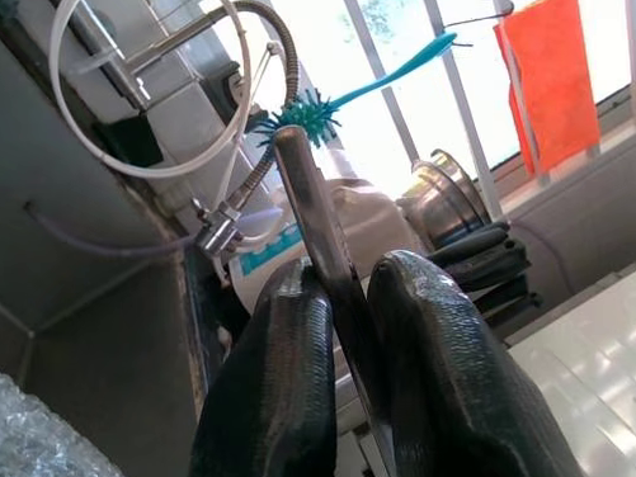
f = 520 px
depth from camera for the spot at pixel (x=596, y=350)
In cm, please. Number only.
73.2
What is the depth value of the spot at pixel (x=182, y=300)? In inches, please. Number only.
21.5
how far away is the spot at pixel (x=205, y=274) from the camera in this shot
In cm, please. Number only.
64.1
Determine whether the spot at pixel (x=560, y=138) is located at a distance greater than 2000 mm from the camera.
Nope
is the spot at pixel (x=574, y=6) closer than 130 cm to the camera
Yep
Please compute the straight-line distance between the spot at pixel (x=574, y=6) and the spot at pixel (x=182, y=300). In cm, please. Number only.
69.0
